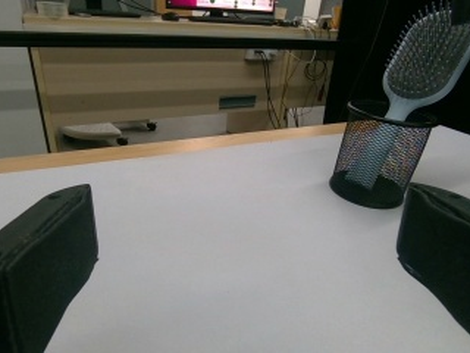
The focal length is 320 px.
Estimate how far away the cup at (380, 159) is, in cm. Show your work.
Physical size ≈ 9.4 cm
Opposite edges: (368, 207), (390, 121)
Size in the image = √((390 − 368)² + (207 − 121)²) = 89 px
Distance from the camera = focal length × physical size ÷ size in the image = 320 × 9.4 ÷ 89 = 33.8 cm
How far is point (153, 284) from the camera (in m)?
0.233
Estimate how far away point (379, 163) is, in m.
0.328
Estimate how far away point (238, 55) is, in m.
1.518
